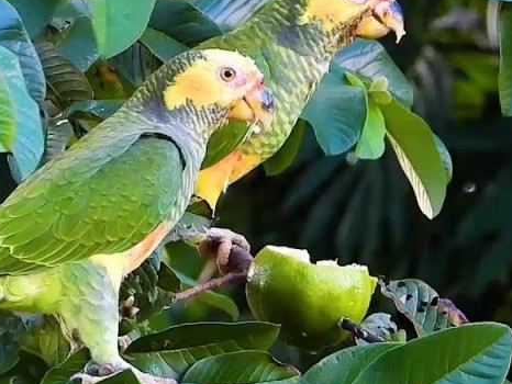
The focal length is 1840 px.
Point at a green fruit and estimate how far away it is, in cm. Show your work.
Pixel: (307, 295)
Endpoints: (246, 281), (367, 309)
Apparent span = sqrt((367 - 246)**2 + (309 - 281)**2) = 124 px
True span ~ 6.9 cm
Distance from the camera = focal length * true span / apparent span = 1840 * 6.9 / 124 = 102.4 cm
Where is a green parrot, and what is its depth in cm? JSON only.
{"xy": [92, 211], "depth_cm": 99.2}
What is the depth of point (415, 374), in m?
0.884
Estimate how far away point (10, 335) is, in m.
1.085
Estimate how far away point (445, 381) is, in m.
0.883
